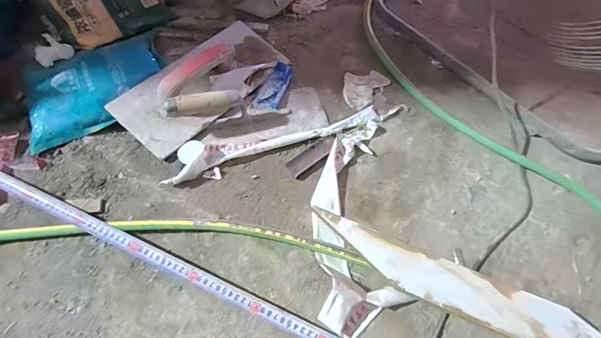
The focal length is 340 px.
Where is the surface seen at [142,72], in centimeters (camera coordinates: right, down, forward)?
(-29.8, -18.2, 64.9)

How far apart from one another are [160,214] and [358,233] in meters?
0.31

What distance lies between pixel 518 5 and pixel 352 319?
0.75m

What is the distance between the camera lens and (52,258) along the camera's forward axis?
1.704ft

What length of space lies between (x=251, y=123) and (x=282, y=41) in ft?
0.75

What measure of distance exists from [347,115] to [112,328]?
1.668 feet

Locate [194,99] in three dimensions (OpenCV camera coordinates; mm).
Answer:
(-170, -113, 555)

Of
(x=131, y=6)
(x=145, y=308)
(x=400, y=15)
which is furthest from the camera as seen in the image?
(x=400, y=15)

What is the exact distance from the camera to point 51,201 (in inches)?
20.80

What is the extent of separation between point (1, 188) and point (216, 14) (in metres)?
0.52

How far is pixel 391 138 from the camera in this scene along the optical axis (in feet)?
2.08

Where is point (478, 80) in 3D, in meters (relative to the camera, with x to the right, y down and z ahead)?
(0.354, -0.176, 0.685)

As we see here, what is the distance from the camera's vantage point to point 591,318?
0.50 m

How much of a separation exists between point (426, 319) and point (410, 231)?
13.1 cm

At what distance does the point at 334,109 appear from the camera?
66.2 centimetres

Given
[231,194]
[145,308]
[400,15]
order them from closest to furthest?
[145,308] → [231,194] → [400,15]

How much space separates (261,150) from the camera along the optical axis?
607 millimetres

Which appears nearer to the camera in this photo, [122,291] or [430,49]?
[122,291]

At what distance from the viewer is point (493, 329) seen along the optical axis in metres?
0.46

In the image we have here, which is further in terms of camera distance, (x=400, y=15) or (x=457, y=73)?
(x=400, y=15)

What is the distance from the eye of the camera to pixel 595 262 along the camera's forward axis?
54.1cm

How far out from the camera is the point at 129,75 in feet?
2.09
